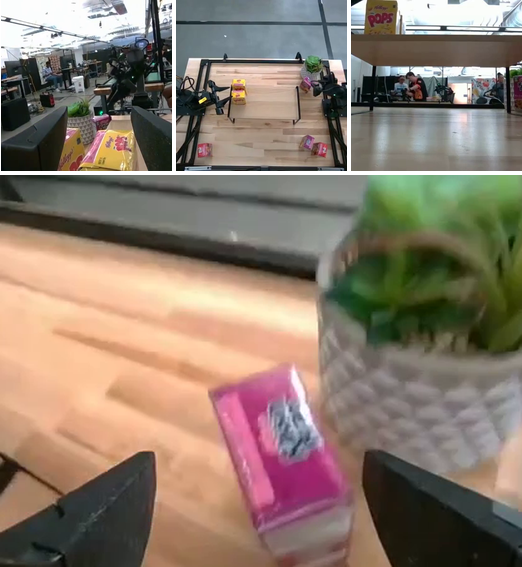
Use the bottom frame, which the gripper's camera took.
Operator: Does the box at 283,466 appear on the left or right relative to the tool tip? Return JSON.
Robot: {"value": "right"}
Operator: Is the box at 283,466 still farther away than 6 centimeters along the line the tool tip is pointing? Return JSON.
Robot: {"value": false}
